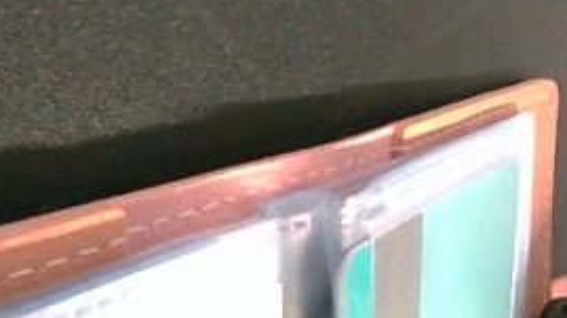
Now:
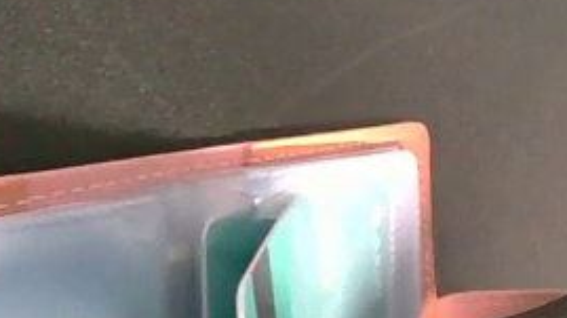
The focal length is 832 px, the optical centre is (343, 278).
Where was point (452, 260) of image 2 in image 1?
[562, 235]
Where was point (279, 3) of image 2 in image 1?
out of view
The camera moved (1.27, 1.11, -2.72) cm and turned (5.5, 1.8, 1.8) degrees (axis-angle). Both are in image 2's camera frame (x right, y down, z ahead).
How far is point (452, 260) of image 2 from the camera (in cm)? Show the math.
In image 1: (562, 235)
Lens distortion: small
Corrected for the turn = (562, 235) rotated by (-5.5, -1.8, -1.8) degrees = (534, 309)
Disparity in x = 534 - 452 = 82 px
Pixels from centre = 534 - 343 = 191 px
Depth = (focal length * move right - pixels from centre * move ahead) / disparity = (832 * 1.27 - 191 * (-2.72)) / 82 = (1056.64 - (-519.52)) / 82 = 1576.16 / 82 = 19.2 cm
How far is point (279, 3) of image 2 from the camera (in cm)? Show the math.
In image 1: out of view, so can't triangulate
Estimated depth: about 13.6 cm
